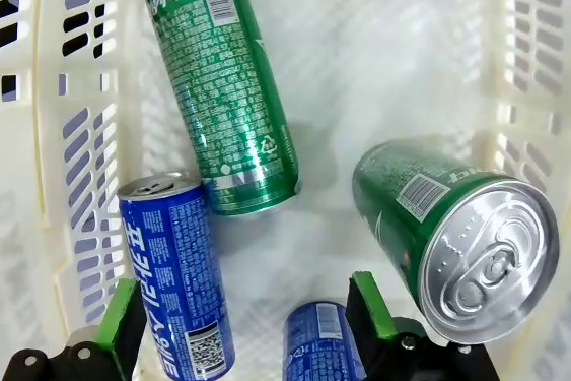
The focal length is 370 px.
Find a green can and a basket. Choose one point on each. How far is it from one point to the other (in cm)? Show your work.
Green can: at (207, 29), depth ~ 15.7 cm
Basket: at (399, 35), depth ~ 19.3 cm
Offset across the image ~ 10.9 cm
Depth offset = 19.3 - 15.7 = 3.6 cm
Distance = sqrt(offset across the image**2 + depth offset**2) = sqrt(10.9**2 + 3.6**2) = 11.5 cm
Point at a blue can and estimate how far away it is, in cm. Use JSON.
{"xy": [324, 372], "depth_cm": 17.2}
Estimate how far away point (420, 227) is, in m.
0.10
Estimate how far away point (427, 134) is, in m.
0.21
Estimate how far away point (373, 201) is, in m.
0.16
